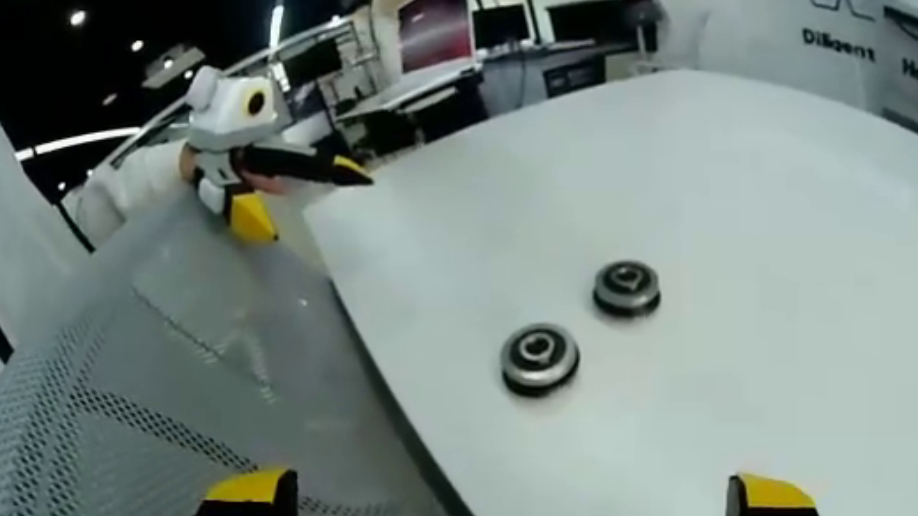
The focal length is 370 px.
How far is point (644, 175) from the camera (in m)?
0.378
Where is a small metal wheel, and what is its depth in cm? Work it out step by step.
Location: (542, 352)
Endpoints: (502, 377), (573, 341)
Apparent size = sqrt((573 - 502)^2 + (377 - 341)^2) = 80 px
True size: about 4.3 cm
Depth = focal length * true size / apparent size = 370 * 4.3 / 80 = 19.9 cm
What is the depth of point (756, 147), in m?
0.405
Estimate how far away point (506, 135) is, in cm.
58.7
